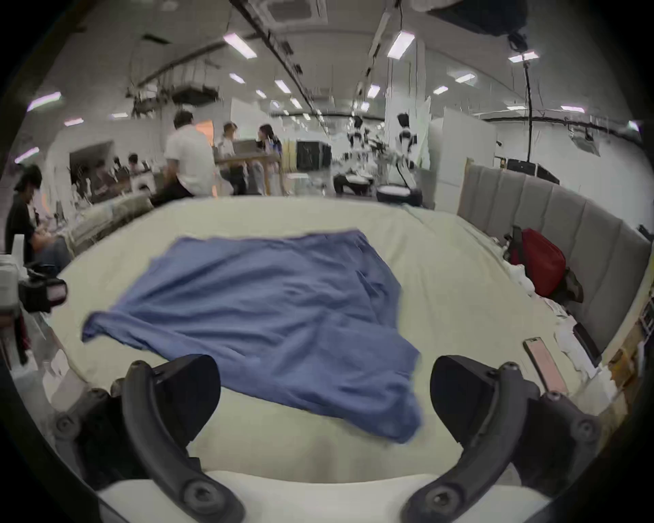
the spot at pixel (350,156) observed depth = 3.39 m
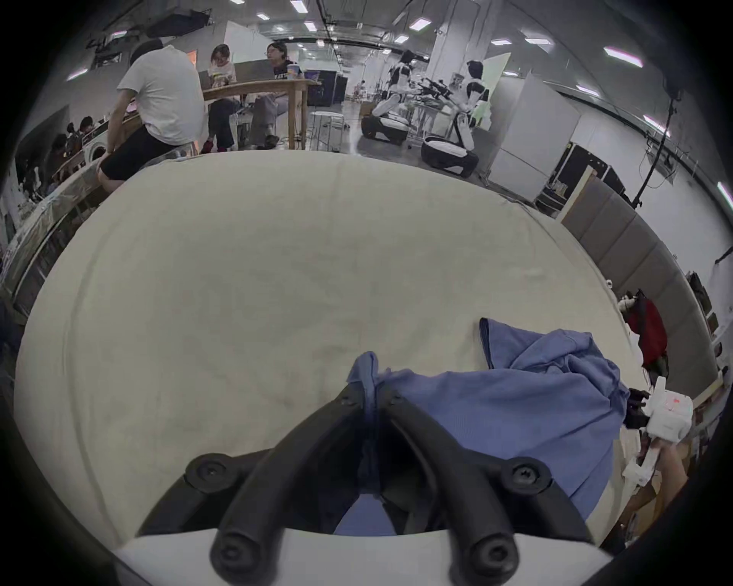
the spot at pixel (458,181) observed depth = 0.68 m
